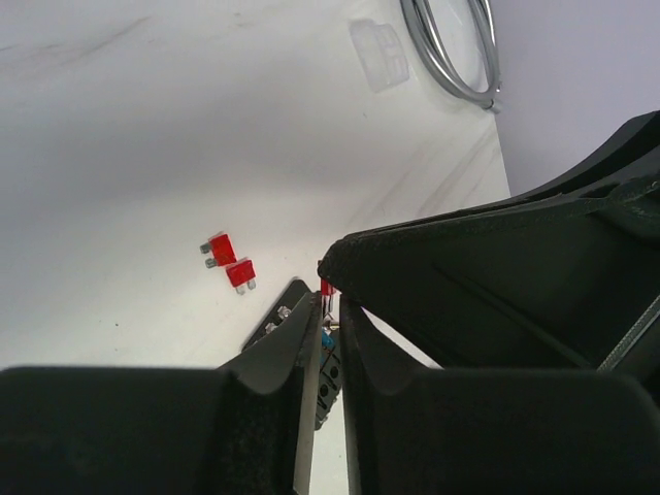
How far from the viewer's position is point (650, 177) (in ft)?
0.32

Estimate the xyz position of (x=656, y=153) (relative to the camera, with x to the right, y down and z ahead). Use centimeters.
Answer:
(8.9, -2.6, 10.9)

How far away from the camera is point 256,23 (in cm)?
30.1

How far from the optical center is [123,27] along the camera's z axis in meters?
0.23

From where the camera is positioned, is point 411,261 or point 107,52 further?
point 107,52

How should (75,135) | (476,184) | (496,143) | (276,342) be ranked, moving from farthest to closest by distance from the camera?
1. (496,143)
2. (476,184)
3. (75,135)
4. (276,342)

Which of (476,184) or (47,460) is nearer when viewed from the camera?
(47,460)

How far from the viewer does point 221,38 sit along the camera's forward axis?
0.28 meters

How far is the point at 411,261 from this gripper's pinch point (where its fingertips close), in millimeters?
44

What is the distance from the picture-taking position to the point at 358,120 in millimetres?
376

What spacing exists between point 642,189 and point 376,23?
1.299ft

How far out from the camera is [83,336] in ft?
0.63

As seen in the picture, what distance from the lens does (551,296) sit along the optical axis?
0.356 feet

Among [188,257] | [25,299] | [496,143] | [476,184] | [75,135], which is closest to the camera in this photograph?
[25,299]

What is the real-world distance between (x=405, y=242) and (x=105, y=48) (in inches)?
8.11

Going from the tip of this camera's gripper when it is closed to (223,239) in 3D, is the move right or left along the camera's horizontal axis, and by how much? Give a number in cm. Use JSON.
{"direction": "left", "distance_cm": 6.0}

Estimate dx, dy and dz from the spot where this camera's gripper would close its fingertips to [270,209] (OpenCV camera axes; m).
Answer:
(-0.036, -0.046, 0.137)

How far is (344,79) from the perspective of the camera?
1.212ft

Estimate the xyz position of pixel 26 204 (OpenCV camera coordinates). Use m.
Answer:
(-0.140, -0.021, 0.184)

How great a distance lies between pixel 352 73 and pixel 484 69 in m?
0.35

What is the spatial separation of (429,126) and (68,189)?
1.279 ft

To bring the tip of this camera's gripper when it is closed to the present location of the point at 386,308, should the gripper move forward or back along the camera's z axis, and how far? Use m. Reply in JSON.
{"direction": "back", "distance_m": 0.026}

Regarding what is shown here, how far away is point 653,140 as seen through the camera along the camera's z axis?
0.418 feet

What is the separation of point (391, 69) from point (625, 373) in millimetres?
396

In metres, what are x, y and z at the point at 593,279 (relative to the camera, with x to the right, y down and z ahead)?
(0.069, 0.008, 0.105)

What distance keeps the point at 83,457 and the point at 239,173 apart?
0.25 meters
